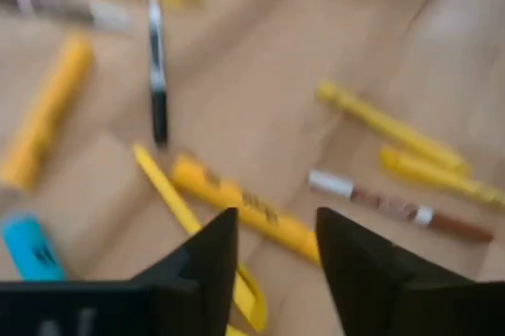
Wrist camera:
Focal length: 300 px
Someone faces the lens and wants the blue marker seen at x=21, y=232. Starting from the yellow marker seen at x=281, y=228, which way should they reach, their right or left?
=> Right
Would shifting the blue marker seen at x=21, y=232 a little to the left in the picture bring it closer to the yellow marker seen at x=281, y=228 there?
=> No
